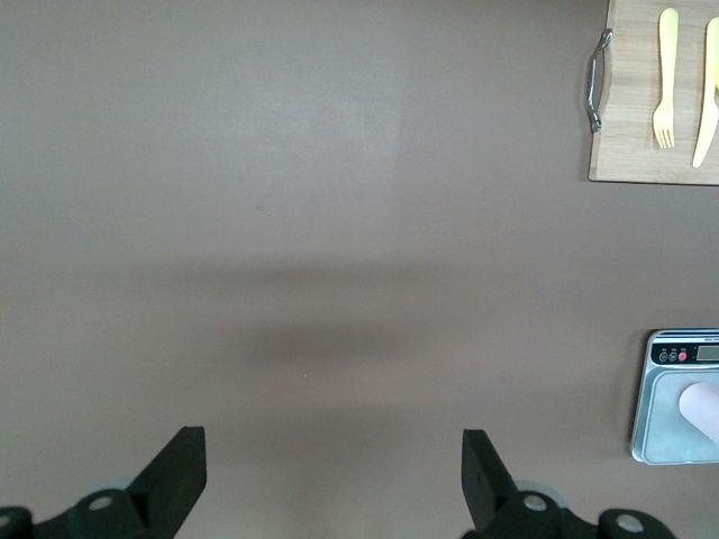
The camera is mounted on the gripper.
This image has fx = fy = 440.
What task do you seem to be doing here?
It isn't clear from this photo, since your gripper is empty and not touching anything.
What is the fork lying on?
The fork is lying on a light wooden board with a metal handle.
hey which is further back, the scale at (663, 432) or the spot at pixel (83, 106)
The scale at (663, 432)
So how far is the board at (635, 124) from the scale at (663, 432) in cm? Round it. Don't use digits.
Forty-three centimetres
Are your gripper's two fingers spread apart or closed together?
They are spread wide apart.
